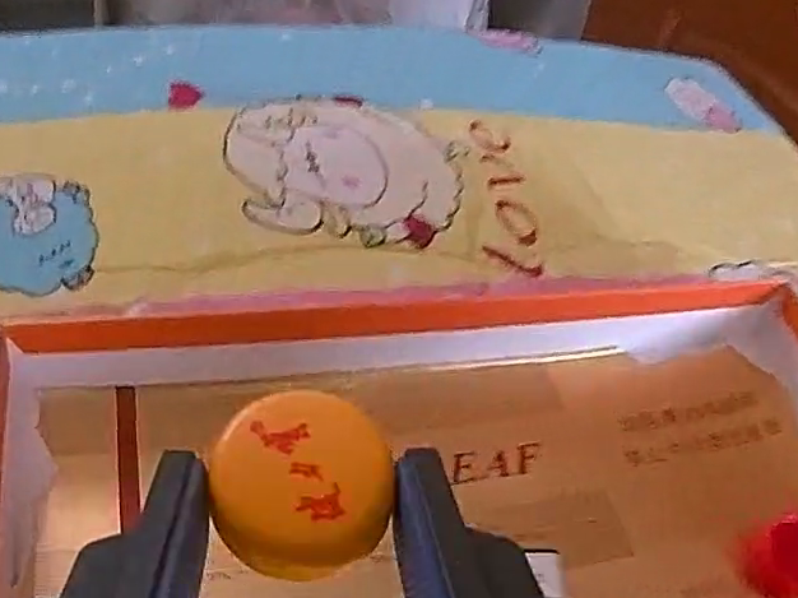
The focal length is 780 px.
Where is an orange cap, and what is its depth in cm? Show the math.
Location: (302, 500)
Endpoints: (292, 389), (310, 581)
Size in the image = √((310 - 292)² + (581 - 389)²) = 193 px
Real size ≈ 3.0 cm
Depth = focal length · real size / size in the image = 780 · 3.0 / 193 = 12.1 cm
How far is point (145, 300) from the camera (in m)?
0.283
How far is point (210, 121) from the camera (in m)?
0.371
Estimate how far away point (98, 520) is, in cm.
21.2
